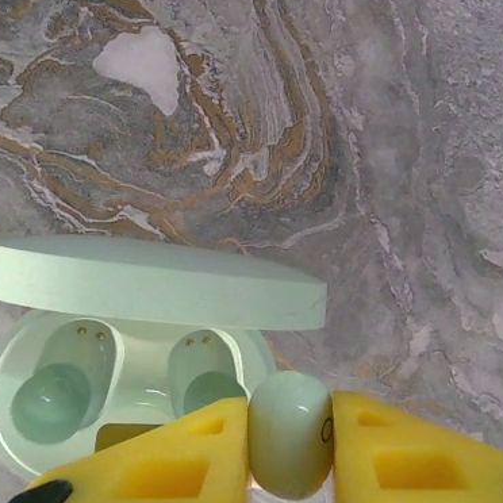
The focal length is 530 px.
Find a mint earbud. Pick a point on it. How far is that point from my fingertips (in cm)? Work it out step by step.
Where the fingertips would meet: at (290, 423), depth ≈ 9.3 cm
Mint earbud: at (290, 433), depth ≈ 8.4 cm
Ahead = object depth - fingertip depth = 8.4 - 9.3 = -0.9 cm
Right of the fingertips ≈ 0.0 cm
Down from the fingertips ≈ -0.2 cm
Straight-line distance = √(ahead² + right² + down²) = √((-0.9)² + 0.0² + (-0.2)²) = 0.9 cm
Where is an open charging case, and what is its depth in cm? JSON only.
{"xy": [27, 392], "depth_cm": 10.1}
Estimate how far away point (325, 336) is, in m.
0.142
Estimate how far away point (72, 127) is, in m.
0.122
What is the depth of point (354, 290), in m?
0.145
